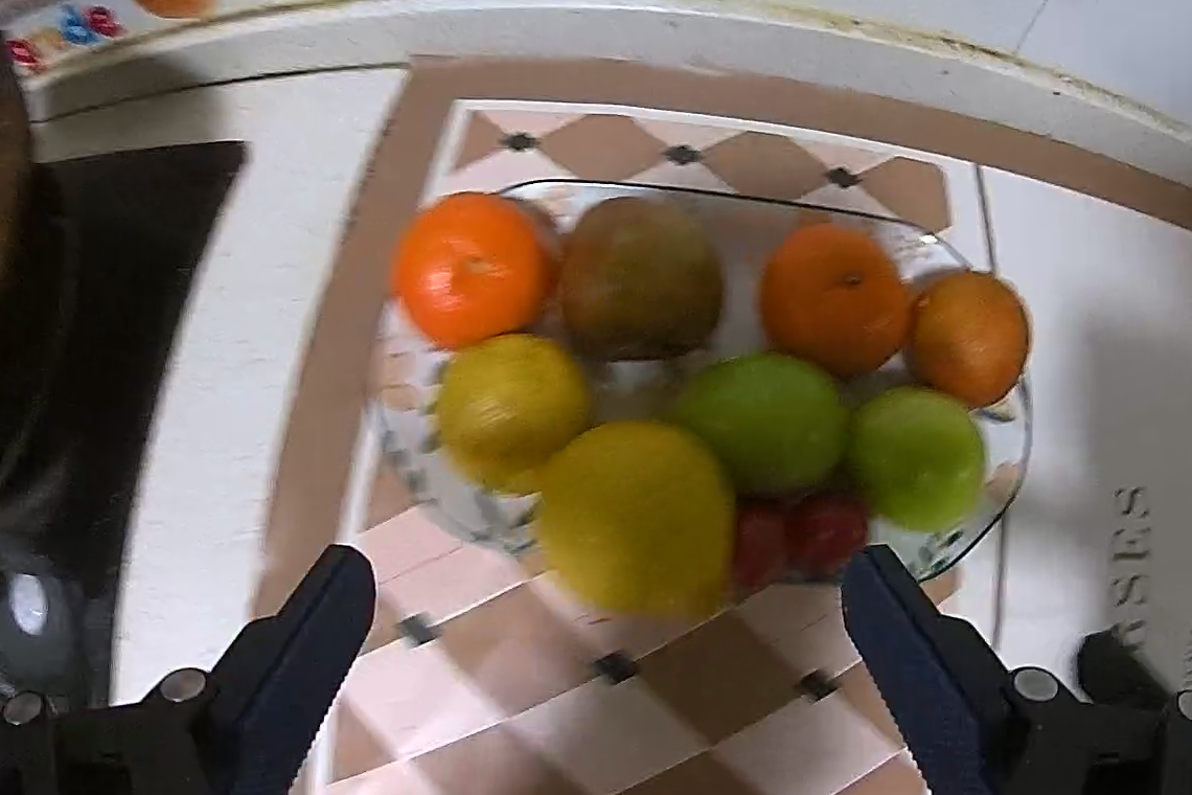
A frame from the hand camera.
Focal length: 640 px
1. With the camera turned upside down around its lens axis, which side of the large yellow fruit located at column 638, row 502 would the dark red tomato located at column 829, row 521 be on, left or right?
Left.
2. If the dark red tomato located at column 829, row 521 and the large yellow fruit located at column 638, row 502 were each laid flat in a case, which would need the longer case, the dark red tomato located at column 829, row 521 or the large yellow fruit located at column 638, row 502?
The large yellow fruit.
3. If the dark red tomato located at column 829, row 521 rolls and bumps the large yellow fruit located at column 638, row 502, does the large yellow fruit located at column 638, row 502 get pushed right or left as the camera sees it?
Left.
